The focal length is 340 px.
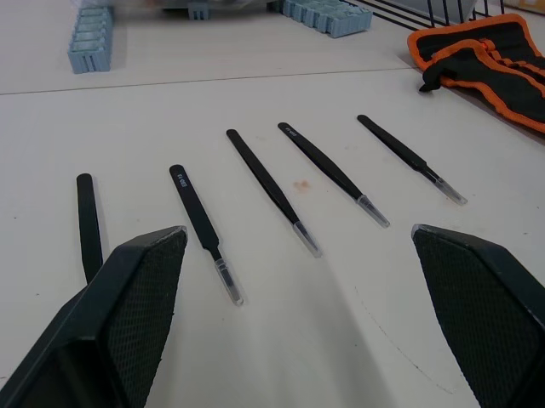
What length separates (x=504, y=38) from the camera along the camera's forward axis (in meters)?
0.367

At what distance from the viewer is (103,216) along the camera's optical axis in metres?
0.184

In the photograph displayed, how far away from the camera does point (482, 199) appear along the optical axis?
207mm

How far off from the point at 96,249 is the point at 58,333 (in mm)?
116

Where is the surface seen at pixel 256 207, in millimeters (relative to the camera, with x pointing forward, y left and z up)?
(195, 8, -3)

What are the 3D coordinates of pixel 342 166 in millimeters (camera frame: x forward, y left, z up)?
(226, -48, 24)

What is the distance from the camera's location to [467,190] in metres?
0.212

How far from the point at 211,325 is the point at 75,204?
11.2 centimetres

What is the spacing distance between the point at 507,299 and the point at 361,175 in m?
0.162

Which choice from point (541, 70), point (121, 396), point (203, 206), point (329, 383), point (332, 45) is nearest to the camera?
point (121, 396)

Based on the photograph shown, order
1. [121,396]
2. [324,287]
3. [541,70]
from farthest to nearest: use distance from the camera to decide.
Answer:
[541,70] > [324,287] > [121,396]

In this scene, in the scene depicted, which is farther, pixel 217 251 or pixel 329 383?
pixel 217 251

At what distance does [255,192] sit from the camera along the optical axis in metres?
0.204

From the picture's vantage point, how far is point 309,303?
0.151 metres

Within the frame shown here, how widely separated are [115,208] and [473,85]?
30.8cm

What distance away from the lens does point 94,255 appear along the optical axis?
159mm

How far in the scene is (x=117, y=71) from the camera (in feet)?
1.059

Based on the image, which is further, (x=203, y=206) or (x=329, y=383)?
(x=203, y=206)

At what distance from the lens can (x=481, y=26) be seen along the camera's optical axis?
14.04 inches

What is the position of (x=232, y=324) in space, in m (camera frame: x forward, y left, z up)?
(0.142, 0.016, -0.052)

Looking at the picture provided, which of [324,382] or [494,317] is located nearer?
[494,317]
